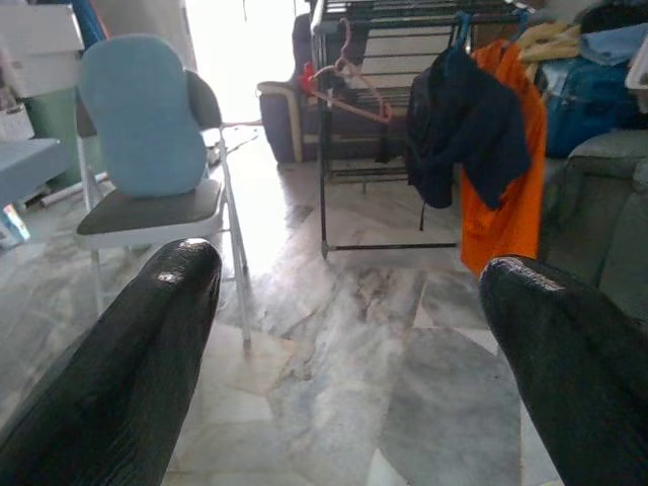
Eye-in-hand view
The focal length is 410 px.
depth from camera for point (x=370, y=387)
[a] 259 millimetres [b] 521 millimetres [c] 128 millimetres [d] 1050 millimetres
d
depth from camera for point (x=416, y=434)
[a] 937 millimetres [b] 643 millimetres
a
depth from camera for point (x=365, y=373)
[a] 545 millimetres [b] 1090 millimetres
b
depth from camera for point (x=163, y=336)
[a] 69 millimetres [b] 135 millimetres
a
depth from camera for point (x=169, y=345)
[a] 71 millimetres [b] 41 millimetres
a
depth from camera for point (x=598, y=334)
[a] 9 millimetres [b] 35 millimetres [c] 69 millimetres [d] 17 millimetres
c
